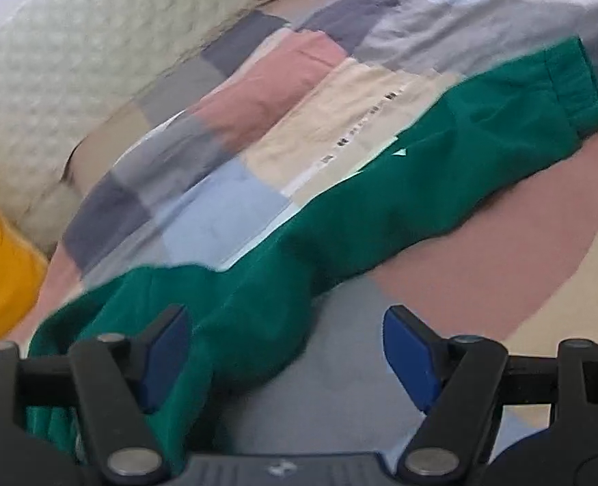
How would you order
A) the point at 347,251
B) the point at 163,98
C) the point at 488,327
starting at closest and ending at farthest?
1. the point at 488,327
2. the point at 347,251
3. the point at 163,98

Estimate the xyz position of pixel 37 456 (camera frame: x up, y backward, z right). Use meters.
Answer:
(-0.028, -0.055, -0.033)

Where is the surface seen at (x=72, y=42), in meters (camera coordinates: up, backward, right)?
(0.444, -1.001, -0.511)

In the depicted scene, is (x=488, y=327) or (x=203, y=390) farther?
(x=203, y=390)

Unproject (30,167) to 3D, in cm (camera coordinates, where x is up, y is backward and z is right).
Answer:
(16.7, -106.1, -62.8)

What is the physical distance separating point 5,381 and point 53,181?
3.777 feet

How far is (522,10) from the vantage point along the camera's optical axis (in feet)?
1.735

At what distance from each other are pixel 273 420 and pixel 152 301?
20.8cm

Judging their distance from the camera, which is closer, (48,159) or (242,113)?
(242,113)

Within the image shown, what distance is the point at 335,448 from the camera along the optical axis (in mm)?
312

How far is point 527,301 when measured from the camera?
0.295 m

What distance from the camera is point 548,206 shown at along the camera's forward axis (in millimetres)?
337

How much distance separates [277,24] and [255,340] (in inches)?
30.24

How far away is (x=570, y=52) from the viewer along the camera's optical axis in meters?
0.380

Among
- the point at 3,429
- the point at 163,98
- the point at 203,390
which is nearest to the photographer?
the point at 3,429

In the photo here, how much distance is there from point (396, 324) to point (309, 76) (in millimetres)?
714

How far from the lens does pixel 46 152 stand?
1.062m

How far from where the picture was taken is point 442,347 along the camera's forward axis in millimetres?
100

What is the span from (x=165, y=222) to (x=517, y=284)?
582 mm

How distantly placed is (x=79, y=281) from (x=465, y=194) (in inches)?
26.00

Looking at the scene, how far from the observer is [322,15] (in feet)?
2.731

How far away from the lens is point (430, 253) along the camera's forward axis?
1.288ft

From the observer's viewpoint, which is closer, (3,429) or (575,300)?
(3,429)
